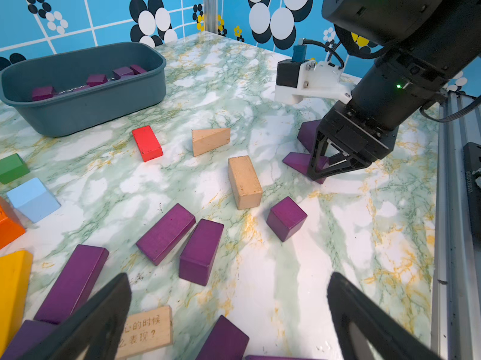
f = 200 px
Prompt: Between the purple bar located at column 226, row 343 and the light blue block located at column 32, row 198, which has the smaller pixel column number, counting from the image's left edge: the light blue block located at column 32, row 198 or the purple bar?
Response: the light blue block

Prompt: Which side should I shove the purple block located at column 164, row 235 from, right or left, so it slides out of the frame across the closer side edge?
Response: right

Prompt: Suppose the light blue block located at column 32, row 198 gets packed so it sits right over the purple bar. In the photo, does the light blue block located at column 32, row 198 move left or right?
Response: right

